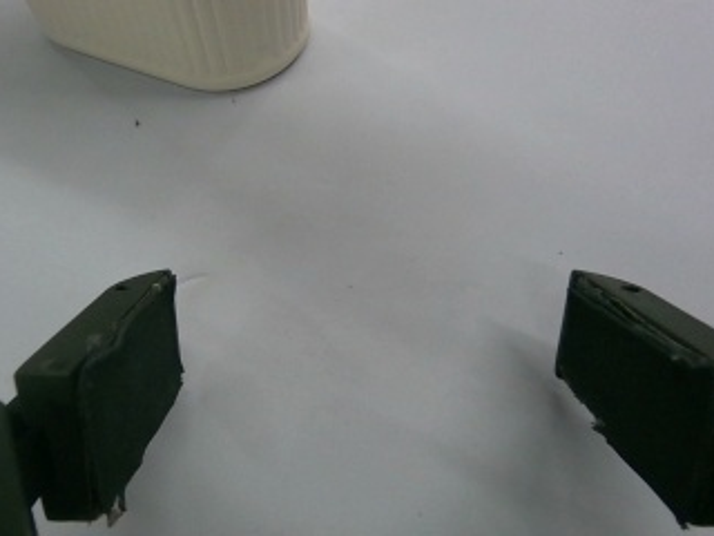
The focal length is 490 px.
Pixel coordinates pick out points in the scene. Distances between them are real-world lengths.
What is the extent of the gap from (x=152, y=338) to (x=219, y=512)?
0.040m

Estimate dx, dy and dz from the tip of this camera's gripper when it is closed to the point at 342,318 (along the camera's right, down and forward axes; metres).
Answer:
(-0.005, 0.005, 0.001)

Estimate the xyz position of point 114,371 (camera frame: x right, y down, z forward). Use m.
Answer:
(-0.034, 0.015, 0.066)

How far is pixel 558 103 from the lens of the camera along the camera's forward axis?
14.9cm

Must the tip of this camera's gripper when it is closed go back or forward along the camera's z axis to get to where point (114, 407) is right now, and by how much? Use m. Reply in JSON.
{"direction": "back", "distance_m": 0.047}

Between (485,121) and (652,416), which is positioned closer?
(652,416)

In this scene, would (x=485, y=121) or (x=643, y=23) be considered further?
(x=643, y=23)

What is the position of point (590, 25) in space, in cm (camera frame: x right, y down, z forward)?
(7.8, -8.1, 16.7)

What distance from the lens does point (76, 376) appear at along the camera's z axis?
58 millimetres

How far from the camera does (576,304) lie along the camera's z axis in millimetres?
85

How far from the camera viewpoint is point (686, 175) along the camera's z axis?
138 mm

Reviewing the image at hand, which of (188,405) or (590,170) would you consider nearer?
(188,405)

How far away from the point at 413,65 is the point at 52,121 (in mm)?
113

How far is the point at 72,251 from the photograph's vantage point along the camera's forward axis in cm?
12.0

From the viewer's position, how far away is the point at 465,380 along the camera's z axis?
0.356ft

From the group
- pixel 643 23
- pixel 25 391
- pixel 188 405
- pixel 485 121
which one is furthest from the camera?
pixel 643 23

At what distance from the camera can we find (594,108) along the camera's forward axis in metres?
0.149

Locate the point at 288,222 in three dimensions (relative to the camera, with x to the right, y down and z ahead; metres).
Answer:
(-0.018, -0.012, 0.126)

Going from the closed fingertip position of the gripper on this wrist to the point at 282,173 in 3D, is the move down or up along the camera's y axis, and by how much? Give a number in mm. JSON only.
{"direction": "up", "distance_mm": 33}

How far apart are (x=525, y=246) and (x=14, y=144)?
0.482 ft

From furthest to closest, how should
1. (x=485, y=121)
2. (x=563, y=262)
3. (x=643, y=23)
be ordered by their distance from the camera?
(x=643, y=23) → (x=485, y=121) → (x=563, y=262)

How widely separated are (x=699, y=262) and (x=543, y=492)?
7.1 cm

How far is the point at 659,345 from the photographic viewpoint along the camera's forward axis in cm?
7.0

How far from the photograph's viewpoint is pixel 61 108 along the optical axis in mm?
143

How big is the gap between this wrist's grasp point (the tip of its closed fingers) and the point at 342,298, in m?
0.006
